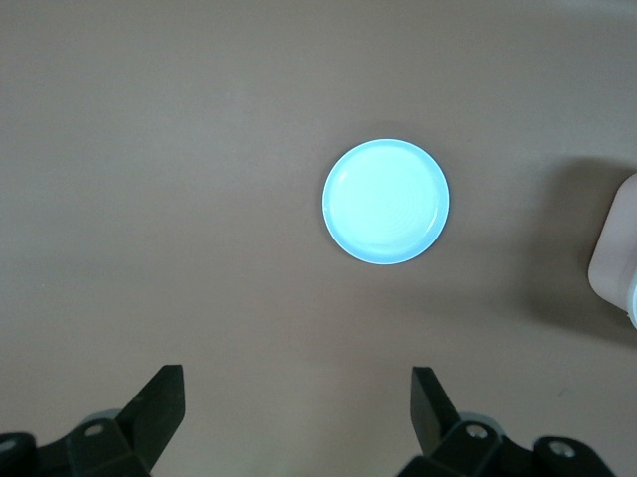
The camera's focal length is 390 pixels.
Question: Compute the depth of the point at (548,23) in camera coordinates.
[A] 53.5 centimetres
[B] 105.0 centimetres
Answer: A

Question: Guess how far the point at (177,30) is from the lens.
[A] 32.3 centimetres
[B] 58.9 centimetres
Answer: B

Question: Determine whether the point at (166,181) is located at a distance greater than 50 centimetres from the camera.
[A] No
[B] Yes
Answer: B

Question: depth from camera for the point at (622,189)
[A] 96.1 centimetres
[B] 52.9 centimetres
Answer: B

Question: Say the depth of the point at (390,129).
[A] 57.7 centimetres
[B] 102.0 centimetres
[C] 32.6 centimetres
Answer: A

Question: Guess how far the point at (501,350) is from the lens.
[A] 60.5 centimetres
[B] 109.5 centimetres
[C] 33.5 centimetres
Answer: A

